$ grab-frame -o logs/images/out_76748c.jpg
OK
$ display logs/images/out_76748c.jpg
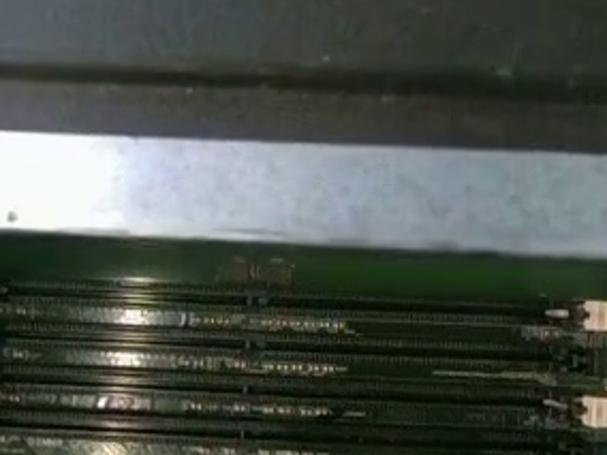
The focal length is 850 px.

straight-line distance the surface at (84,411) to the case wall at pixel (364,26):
17 cm
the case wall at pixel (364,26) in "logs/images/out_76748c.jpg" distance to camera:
5 cm
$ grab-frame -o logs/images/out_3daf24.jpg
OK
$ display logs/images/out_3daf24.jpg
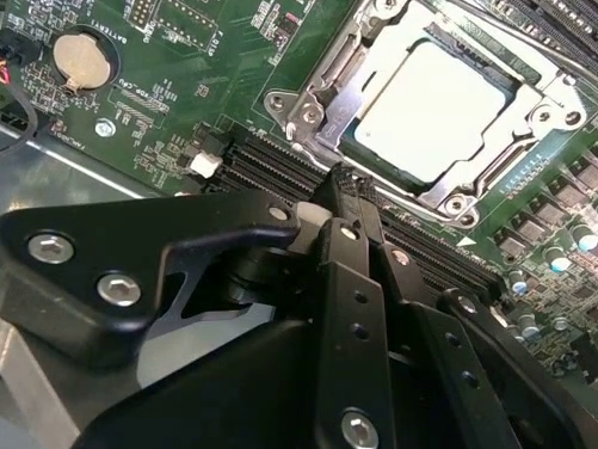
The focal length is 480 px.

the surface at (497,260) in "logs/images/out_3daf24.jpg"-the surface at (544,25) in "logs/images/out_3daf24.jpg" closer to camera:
The surface at (544,25) in "logs/images/out_3daf24.jpg"
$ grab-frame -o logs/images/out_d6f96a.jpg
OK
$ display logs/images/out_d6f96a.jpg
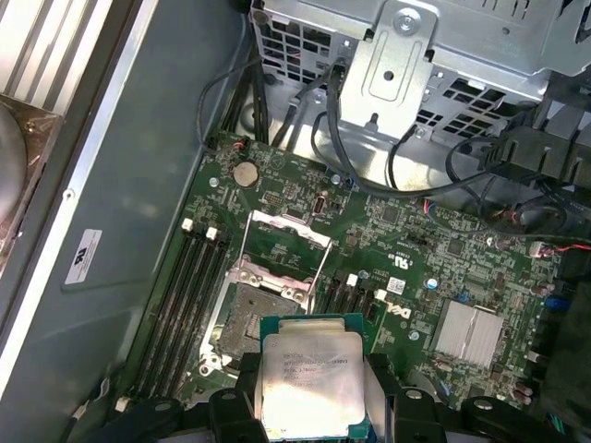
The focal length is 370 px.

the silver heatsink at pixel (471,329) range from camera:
28 cm
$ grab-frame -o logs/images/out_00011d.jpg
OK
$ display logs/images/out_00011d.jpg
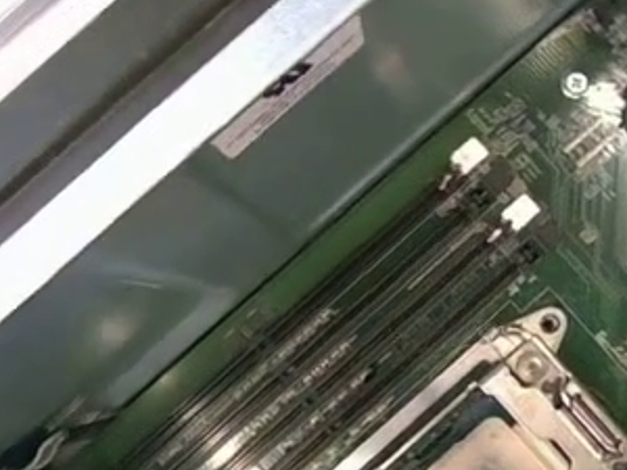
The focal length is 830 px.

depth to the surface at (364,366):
23 cm
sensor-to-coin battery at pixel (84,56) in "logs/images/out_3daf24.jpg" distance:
17 cm
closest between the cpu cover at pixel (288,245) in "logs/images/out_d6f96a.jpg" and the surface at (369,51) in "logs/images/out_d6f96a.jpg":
The surface at (369,51) in "logs/images/out_d6f96a.jpg"
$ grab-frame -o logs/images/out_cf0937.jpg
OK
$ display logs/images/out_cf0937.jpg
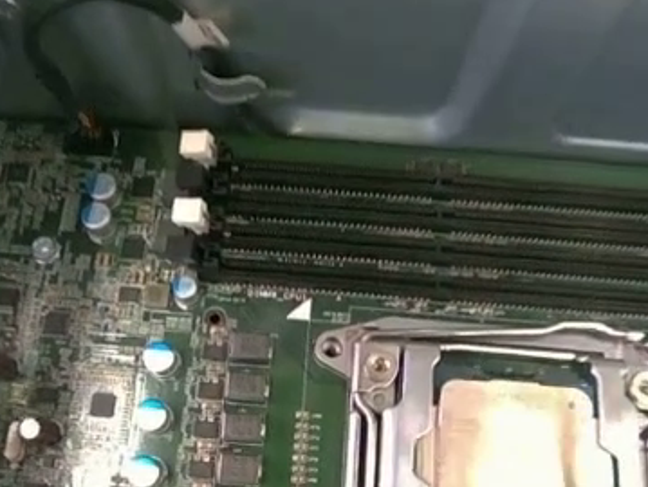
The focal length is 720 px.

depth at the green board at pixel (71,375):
18 cm
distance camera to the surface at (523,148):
22 cm
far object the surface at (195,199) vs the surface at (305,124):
The surface at (305,124)
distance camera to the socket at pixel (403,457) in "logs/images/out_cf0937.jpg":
18 cm
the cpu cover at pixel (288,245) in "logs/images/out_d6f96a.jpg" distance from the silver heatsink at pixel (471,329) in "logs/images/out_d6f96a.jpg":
16 cm
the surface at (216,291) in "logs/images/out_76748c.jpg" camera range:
20 cm
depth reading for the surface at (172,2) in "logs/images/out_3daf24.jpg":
16 cm
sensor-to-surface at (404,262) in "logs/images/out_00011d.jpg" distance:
23 cm
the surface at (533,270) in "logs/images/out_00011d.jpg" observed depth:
23 cm
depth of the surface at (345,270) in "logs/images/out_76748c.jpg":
20 cm
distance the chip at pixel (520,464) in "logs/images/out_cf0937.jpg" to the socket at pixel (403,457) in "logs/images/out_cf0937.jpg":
3 cm
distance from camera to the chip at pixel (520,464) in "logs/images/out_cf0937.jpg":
18 cm
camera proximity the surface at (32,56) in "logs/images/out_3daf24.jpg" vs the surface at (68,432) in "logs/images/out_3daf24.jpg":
The surface at (68,432) in "logs/images/out_3daf24.jpg"
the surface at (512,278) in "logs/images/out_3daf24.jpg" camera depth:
21 cm
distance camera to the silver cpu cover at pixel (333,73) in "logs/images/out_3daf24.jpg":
16 cm
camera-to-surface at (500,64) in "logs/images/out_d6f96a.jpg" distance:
22 cm
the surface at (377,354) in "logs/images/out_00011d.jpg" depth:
23 cm
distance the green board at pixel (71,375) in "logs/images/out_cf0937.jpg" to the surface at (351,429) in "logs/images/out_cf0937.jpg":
7 cm
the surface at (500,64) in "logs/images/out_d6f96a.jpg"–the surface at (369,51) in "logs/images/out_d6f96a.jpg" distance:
8 cm
